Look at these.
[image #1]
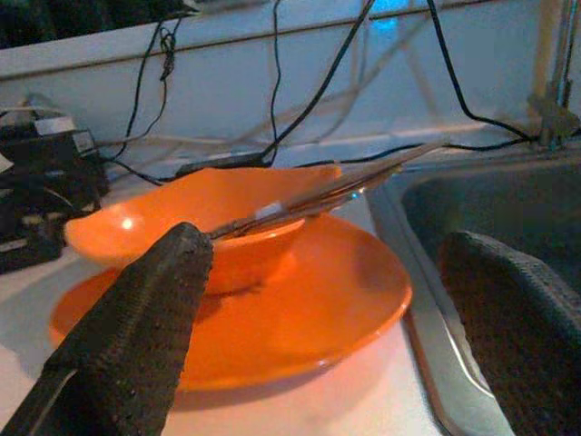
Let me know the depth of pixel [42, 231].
Close to 39.0 cm.

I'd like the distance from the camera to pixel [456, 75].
Somewhere near 52.0 cm.

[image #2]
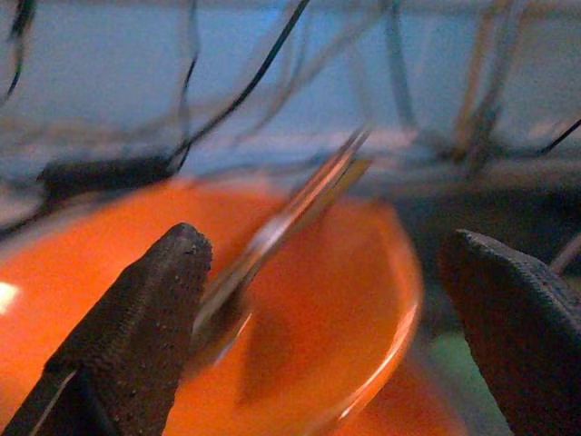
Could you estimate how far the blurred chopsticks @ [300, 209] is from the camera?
About 22.8 cm.

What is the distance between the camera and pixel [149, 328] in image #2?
Estimated at 6.6 cm.

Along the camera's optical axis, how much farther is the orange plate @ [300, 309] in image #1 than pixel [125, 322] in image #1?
The orange plate @ [300, 309] in image #1 sits 17.4 cm further back.

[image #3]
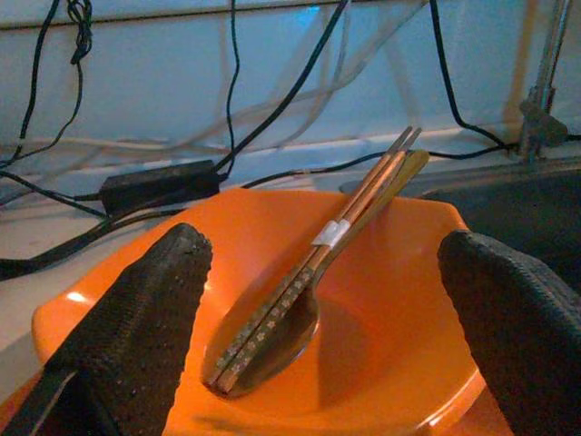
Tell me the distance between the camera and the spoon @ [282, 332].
It's about 18.6 cm away.

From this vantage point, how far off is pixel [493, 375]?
Roughly 7.7 cm.

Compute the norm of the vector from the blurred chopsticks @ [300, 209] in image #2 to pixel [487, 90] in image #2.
It comes to 37.8 cm.

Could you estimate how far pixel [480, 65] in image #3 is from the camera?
Looks like 46.3 cm.

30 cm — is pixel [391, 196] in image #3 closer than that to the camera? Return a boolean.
True

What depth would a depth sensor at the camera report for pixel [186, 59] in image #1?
Somewhere near 54.0 cm.

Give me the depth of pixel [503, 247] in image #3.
I'd say 8.1 cm.

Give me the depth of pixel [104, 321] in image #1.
Maybe 6.3 cm.

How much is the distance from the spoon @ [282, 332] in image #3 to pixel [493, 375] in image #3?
Roughly 12.1 cm.

